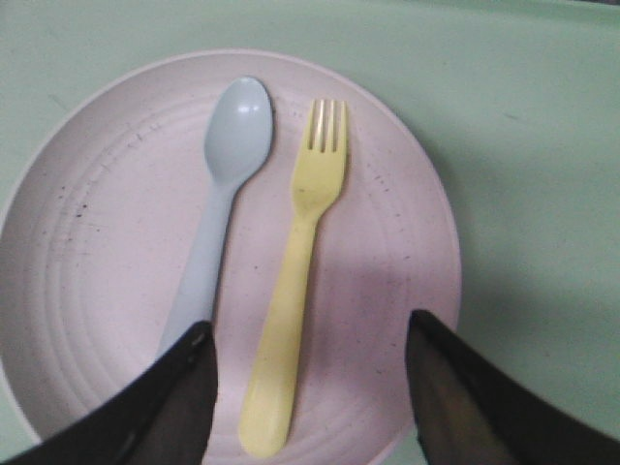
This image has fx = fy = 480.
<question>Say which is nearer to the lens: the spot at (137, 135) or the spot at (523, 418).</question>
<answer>The spot at (523, 418).</answer>
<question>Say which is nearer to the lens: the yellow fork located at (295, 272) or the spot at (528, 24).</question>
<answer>The yellow fork located at (295, 272).</answer>
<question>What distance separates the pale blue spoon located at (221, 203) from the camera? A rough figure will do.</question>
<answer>~223 mm.</answer>
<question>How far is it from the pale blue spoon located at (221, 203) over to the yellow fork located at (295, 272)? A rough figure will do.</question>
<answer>~48 mm.</answer>
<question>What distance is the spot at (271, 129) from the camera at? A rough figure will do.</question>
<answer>~233 mm.</answer>
